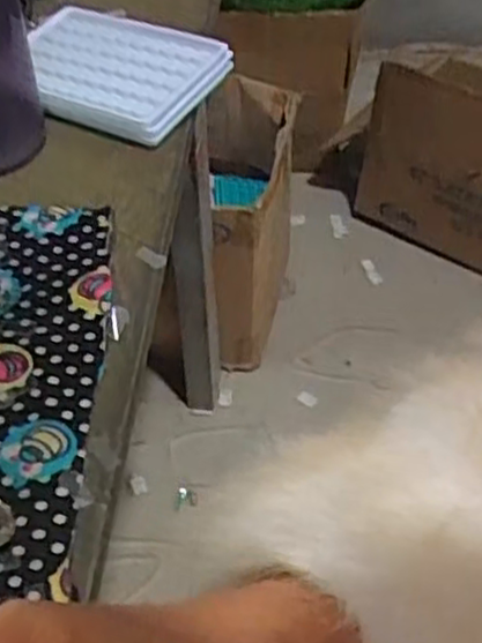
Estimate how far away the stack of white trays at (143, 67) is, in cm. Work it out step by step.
Edges: (27, 35), (220, 83)
Real span: about 12.7 cm
Span in the image = sqrt((220 - 27)^2 + (83 - 35)^2) = 199 px
Focal length: about 830 px
Depth = focal length * real span / span in the image = 830 * 12.7 / 199 = 53.0 cm
